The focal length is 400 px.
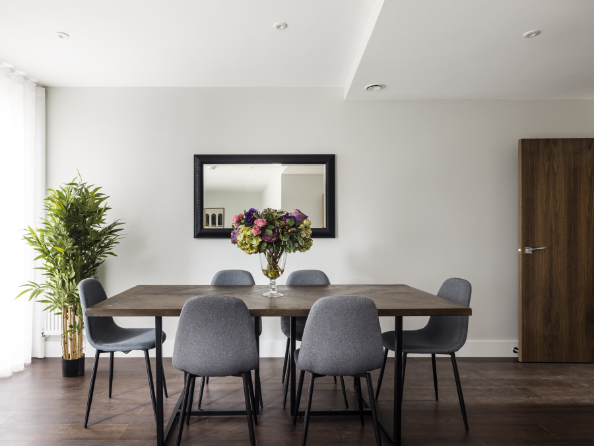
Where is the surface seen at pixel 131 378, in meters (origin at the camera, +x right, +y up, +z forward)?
(-1.37, -1.29, 3.21)

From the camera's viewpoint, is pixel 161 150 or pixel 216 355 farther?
pixel 161 150

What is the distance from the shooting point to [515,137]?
417cm

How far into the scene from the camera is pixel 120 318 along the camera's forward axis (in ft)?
12.4

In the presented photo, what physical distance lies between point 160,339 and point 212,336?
0.40 meters

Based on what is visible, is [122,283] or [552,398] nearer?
[552,398]

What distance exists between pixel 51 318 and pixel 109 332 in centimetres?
135

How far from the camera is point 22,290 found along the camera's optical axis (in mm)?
3386

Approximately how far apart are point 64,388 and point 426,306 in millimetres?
2699

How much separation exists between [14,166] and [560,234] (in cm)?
502

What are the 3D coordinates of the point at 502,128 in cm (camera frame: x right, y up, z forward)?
(201, 93, 416)

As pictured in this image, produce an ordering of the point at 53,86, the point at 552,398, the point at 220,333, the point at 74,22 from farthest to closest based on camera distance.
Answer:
the point at 53,86 → the point at 552,398 → the point at 74,22 → the point at 220,333

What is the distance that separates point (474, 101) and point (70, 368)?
4.45m

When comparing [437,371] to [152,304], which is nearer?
[152,304]

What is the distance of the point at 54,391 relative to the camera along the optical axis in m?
2.87

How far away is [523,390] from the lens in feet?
10.6

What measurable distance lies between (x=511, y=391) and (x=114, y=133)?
13.3ft

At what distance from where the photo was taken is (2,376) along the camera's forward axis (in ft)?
10.2

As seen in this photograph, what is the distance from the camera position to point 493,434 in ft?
8.19

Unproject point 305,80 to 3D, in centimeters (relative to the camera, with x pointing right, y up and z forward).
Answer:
(7, 134, 381)

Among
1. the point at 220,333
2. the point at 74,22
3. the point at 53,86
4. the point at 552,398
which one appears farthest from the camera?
the point at 53,86

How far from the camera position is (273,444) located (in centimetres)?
226

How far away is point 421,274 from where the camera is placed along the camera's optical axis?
4095 mm
